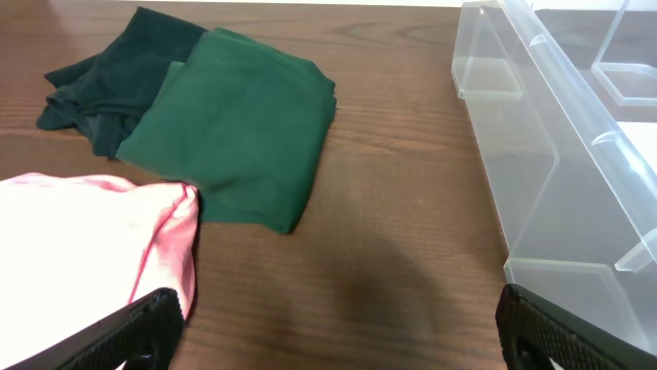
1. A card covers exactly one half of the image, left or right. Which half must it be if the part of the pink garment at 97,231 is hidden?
left
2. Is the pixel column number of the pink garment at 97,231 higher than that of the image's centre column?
no
